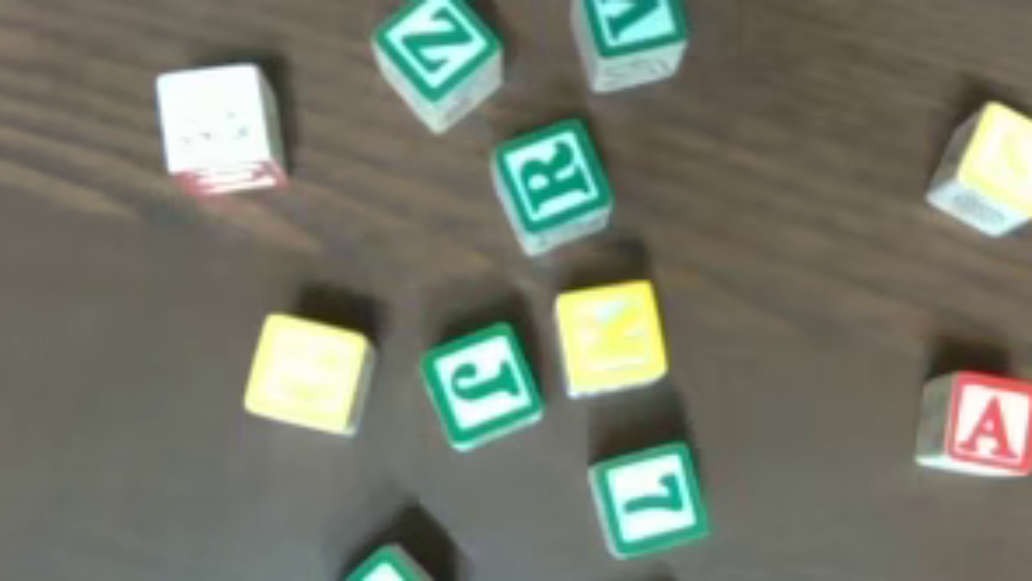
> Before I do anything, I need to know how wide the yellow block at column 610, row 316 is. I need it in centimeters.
3.0cm
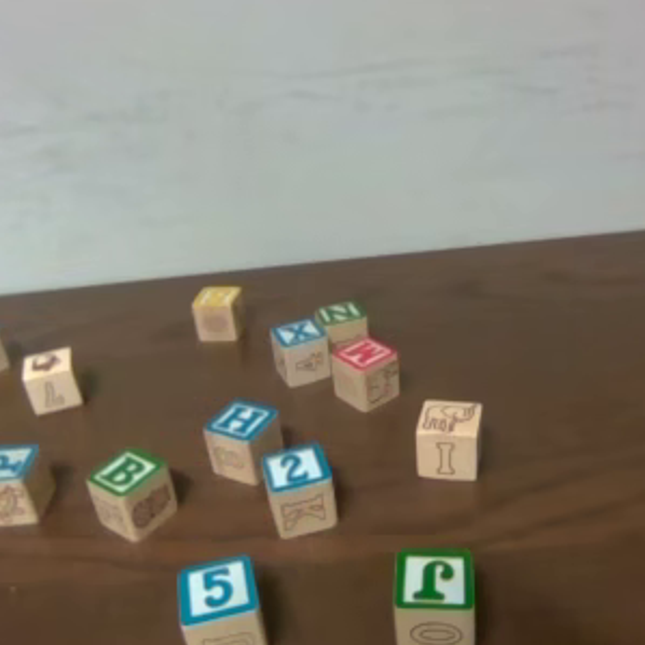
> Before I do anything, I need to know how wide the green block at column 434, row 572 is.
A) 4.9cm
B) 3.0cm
B
